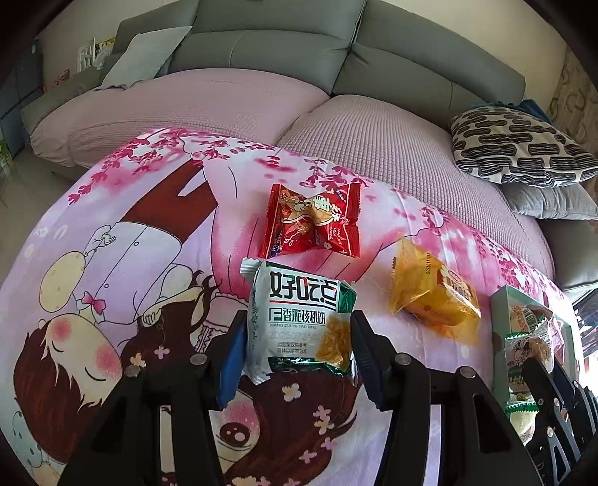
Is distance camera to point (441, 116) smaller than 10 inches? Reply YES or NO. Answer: NO
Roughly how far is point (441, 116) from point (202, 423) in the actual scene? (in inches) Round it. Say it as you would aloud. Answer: Thirty-six inches
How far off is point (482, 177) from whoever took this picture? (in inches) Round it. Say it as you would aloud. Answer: Thirteen inches
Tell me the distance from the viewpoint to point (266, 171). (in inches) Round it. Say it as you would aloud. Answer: Ten inches
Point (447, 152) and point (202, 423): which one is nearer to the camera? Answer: Point (202, 423)
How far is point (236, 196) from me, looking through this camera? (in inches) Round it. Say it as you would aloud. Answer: Eight inches
